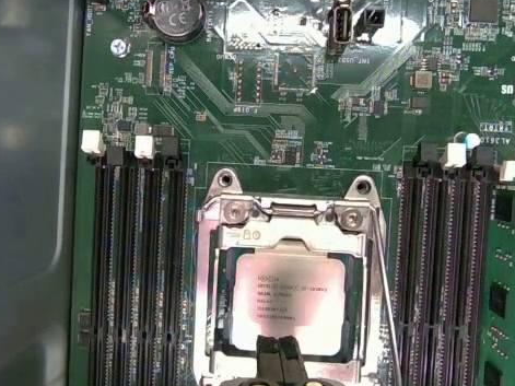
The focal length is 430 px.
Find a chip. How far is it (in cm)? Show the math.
Location: (484, 3)
Endpoints: (469, 8), (498, 8)
Size in the image = 498 - 469 = 29 px
Physical size: about 1.1 cm
Depth = focal length * physical size / size in the image = 430 * 1.1 / 29 = 16.3 cm
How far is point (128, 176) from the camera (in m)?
0.17
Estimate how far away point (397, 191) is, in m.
0.17
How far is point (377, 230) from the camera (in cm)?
17.2
